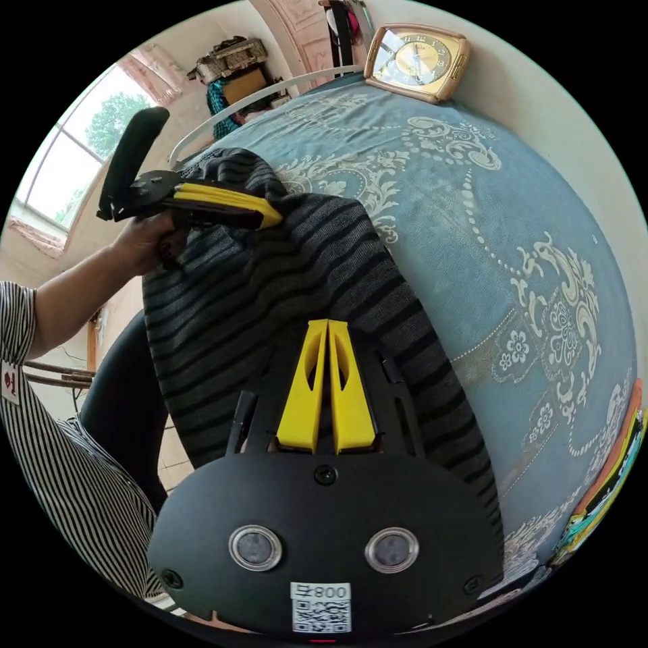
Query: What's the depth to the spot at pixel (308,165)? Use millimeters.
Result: 271 mm
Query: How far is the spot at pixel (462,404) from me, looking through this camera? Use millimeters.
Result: 129 mm
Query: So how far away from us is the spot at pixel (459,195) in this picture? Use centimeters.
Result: 20 cm
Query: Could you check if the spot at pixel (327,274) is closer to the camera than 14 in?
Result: yes
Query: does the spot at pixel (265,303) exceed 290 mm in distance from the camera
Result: no
